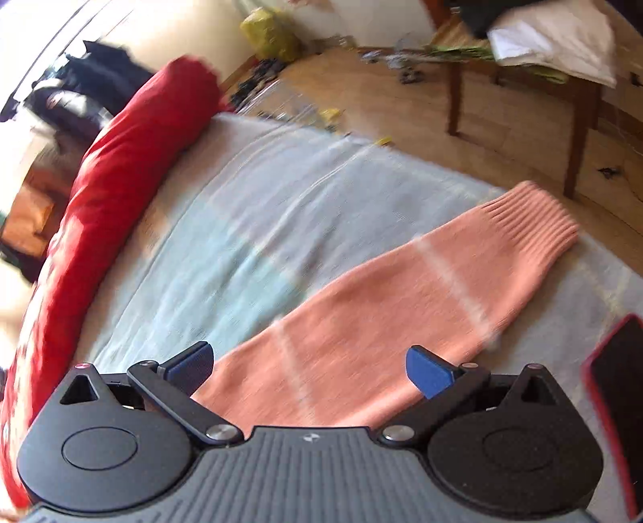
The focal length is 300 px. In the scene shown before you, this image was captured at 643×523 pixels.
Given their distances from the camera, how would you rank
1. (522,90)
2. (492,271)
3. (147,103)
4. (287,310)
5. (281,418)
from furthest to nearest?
(522,90), (147,103), (287,310), (281,418), (492,271)

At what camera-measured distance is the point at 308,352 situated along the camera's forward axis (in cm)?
21.6

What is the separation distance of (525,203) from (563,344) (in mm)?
111

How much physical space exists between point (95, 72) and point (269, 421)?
1.83 m

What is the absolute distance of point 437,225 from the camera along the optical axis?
0.719 feet

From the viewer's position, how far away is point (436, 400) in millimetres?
68

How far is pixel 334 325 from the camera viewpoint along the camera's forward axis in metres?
0.21

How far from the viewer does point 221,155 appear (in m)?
0.43

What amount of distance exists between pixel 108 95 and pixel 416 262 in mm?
1745

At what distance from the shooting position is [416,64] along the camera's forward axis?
0.96m

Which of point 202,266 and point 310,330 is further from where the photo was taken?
point 202,266

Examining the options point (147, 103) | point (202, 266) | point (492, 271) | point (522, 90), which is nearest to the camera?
point (492, 271)

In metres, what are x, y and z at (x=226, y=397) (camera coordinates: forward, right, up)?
(0.237, -0.074, -0.104)

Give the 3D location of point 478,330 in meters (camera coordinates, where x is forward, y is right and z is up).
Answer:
(0.170, 0.107, -0.034)

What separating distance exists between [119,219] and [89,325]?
23.0 cm

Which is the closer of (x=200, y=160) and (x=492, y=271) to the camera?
(x=492, y=271)

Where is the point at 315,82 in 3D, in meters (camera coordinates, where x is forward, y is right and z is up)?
(1.326, 0.018, 1.010)

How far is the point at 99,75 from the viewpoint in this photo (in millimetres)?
1018

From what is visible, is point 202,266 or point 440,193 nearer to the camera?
point 440,193

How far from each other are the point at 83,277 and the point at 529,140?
3.957 ft

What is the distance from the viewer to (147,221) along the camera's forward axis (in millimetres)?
477

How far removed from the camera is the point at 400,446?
0.05 m

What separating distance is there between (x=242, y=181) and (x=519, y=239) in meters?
0.31
